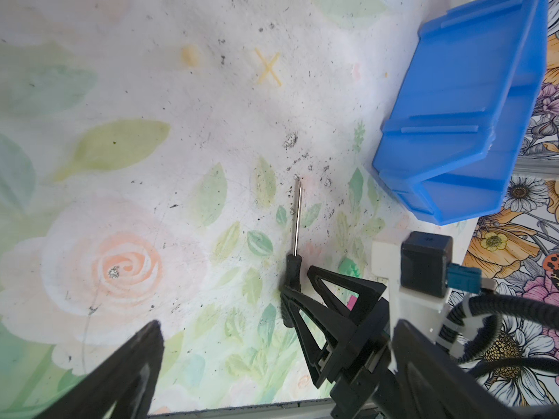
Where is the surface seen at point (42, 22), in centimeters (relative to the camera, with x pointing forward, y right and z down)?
(11.1, -11.5, -8.5)

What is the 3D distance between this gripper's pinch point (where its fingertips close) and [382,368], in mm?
114

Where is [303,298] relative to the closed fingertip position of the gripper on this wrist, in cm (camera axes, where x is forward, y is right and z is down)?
(11.9, 2.3, 2.6)

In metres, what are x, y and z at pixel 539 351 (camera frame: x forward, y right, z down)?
(0.594, 0.644, 0.327)

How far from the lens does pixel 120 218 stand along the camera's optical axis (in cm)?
14.9

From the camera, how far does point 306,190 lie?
0.244 meters

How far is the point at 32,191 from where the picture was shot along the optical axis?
0.402 feet

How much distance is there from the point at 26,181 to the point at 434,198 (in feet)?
1.434

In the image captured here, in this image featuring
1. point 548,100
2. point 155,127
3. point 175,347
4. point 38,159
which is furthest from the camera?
point 548,100

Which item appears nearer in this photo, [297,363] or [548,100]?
[297,363]

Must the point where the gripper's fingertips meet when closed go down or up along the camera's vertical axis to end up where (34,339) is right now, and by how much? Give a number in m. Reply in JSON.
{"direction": "down", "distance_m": 0.022}

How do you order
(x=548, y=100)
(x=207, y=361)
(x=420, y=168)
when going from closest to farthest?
(x=207, y=361), (x=420, y=168), (x=548, y=100)

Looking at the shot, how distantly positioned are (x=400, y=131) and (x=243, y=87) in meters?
0.199

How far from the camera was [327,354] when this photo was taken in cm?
20.3

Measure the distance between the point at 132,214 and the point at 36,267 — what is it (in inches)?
2.05

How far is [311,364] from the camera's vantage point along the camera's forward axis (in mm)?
210

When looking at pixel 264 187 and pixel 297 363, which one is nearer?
pixel 264 187

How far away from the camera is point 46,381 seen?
145 mm

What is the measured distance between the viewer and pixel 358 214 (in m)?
0.310

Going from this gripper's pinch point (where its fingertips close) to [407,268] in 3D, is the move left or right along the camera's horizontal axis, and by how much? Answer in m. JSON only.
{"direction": "right", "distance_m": 0.084}

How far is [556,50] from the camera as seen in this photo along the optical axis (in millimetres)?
457

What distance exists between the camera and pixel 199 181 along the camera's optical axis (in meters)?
0.174

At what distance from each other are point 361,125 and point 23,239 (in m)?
0.297

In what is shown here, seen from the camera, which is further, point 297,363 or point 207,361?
point 297,363

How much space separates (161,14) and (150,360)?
171mm

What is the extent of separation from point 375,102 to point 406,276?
210 mm

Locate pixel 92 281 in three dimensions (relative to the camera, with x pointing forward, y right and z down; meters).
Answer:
(0.148, -0.116, 0.041)
